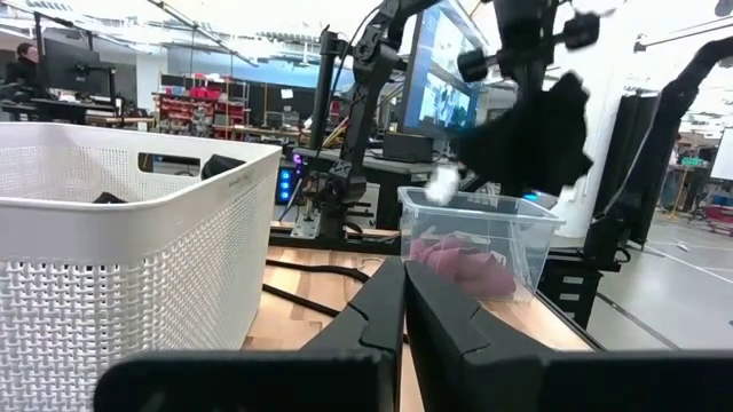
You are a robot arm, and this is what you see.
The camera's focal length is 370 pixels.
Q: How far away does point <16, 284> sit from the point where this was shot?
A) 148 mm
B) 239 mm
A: A)
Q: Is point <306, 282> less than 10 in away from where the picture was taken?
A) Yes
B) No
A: B)
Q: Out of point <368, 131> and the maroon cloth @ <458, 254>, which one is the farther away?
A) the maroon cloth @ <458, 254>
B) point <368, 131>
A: B)
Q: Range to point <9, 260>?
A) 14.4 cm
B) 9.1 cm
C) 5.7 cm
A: A)
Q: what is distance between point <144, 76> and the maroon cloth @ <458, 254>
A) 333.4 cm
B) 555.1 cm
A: B)
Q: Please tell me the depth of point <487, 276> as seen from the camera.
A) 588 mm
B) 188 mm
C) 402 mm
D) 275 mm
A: A)
